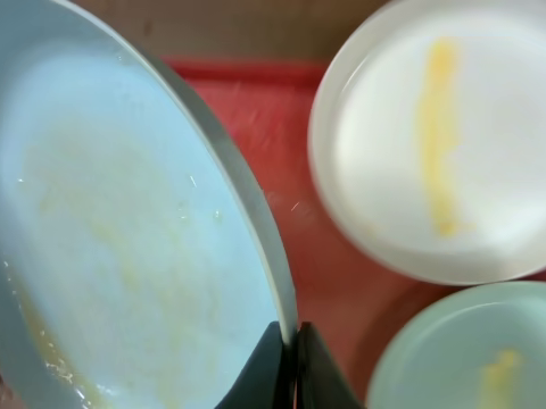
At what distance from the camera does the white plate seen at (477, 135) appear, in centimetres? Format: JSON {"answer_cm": 24.4}
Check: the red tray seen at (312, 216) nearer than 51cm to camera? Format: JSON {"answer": true}
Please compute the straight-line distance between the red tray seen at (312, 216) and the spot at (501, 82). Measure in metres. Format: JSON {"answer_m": 0.158}
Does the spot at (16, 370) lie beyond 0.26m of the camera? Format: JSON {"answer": false}
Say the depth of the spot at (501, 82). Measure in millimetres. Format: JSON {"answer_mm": 240}
